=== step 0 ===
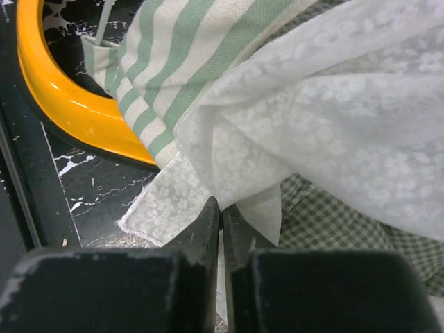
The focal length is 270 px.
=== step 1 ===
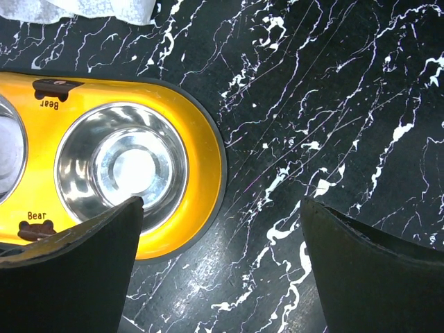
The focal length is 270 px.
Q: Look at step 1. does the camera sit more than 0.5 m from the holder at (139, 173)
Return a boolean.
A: false
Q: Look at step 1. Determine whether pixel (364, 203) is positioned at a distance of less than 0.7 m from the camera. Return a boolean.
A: true
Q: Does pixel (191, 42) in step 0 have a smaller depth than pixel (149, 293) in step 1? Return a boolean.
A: true
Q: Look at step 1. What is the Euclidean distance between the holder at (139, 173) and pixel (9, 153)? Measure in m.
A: 0.139
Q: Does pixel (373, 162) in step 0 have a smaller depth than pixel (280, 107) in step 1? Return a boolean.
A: true
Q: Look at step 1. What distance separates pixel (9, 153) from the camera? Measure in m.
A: 0.292
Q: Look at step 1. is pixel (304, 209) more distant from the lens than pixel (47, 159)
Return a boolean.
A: false
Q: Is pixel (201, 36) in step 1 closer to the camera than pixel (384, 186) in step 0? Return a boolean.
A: false
